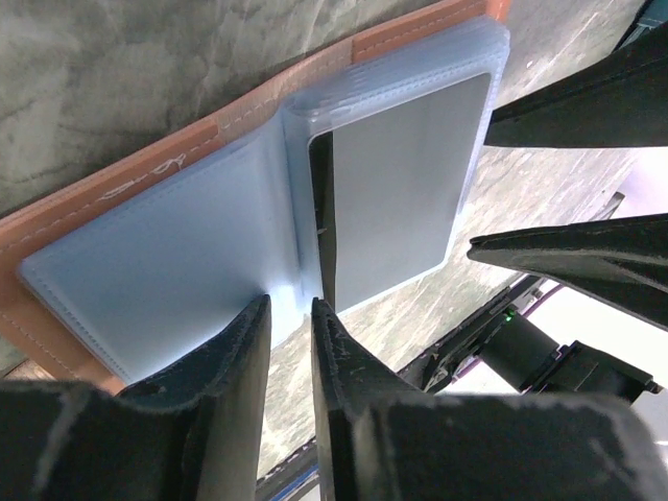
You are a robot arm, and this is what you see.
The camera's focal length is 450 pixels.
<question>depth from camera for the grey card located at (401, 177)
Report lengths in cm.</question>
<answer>Around 12.9 cm</answer>
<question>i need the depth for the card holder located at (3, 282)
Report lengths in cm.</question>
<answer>Around 8.2 cm</answer>
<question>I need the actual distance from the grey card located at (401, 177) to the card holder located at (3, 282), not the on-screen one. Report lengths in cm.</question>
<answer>Around 9.8 cm</answer>
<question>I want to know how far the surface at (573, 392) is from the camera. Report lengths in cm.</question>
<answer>Around 40.0 cm</answer>
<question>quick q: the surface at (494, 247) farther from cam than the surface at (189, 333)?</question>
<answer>Yes</answer>
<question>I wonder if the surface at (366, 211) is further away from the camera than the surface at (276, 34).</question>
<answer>Yes</answer>
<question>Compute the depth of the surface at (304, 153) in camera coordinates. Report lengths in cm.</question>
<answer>Around 10.7 cm</answer>
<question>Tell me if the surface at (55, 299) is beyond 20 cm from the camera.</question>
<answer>No</answer>
